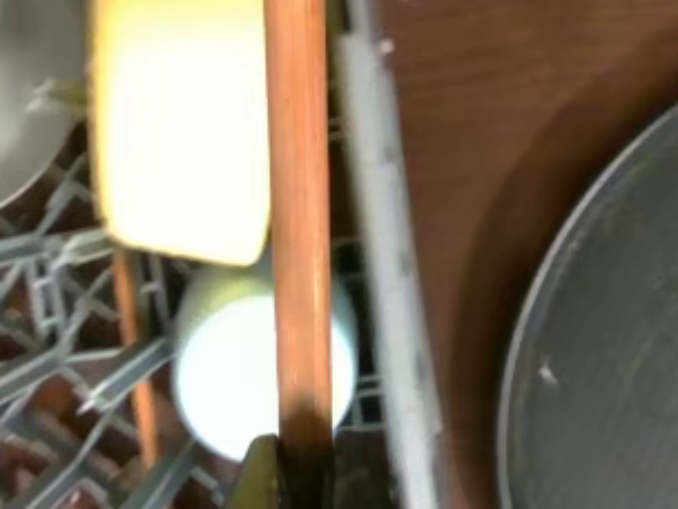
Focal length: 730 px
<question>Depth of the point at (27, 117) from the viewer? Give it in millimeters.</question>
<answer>291 millimeters.</answer>
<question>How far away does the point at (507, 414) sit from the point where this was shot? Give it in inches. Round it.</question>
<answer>13 inches.</answer>
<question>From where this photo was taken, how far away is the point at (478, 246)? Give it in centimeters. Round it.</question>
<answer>33 centimeters.</answer>
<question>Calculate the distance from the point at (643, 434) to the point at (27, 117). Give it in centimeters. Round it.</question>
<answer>30 centimeters.</answer>
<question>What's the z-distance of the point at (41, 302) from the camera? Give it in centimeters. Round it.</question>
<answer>33 centimeters.</answer>
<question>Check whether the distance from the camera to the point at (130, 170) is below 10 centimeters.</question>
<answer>No.</answer>
